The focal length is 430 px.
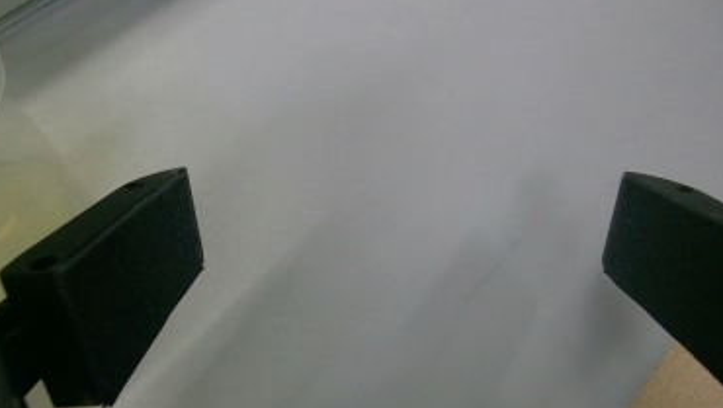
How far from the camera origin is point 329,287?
121mm

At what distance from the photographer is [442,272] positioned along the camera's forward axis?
4.75 inches

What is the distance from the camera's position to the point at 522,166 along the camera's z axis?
13.2cm

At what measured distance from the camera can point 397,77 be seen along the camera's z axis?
0.15m

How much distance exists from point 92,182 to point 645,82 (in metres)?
0.19

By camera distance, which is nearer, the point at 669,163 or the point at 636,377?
the point at 636,377

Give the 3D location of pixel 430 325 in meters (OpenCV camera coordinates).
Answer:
(0.019, 0.033, 0.115)

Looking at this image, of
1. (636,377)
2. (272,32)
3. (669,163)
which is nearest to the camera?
(636,377)

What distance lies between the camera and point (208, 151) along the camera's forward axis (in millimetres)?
144

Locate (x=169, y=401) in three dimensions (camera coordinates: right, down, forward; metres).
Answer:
(-0.050, 0.051, 0.112)

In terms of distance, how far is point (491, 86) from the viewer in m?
0.15

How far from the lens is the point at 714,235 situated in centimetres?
6.7

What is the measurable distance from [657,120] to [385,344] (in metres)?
0.11

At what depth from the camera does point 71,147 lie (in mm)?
149

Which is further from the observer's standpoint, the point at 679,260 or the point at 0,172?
the point at 0,172

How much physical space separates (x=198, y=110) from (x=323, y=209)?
0.202ft

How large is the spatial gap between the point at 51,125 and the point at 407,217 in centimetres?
13.2

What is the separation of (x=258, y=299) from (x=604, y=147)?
0.383 ft

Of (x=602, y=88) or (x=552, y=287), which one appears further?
(x=602, y=88)

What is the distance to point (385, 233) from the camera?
0.13 m

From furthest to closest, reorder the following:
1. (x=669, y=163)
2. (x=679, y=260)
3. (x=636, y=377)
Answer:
(x=669, y=163) > (x=636, y=377) > (x=679, y=260)

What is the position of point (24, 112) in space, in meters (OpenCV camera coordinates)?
(-0.124, -0.034, 0.158)
